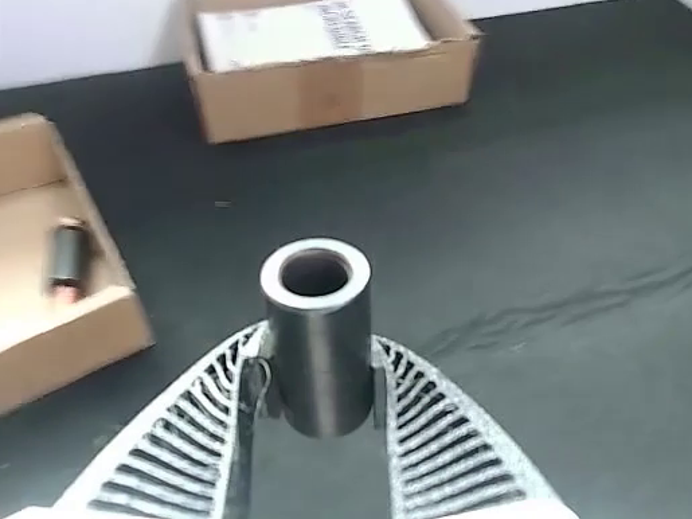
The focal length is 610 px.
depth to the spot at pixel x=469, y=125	431 mm
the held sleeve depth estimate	114 mm
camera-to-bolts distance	no bolts in view
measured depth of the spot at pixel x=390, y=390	113 mm
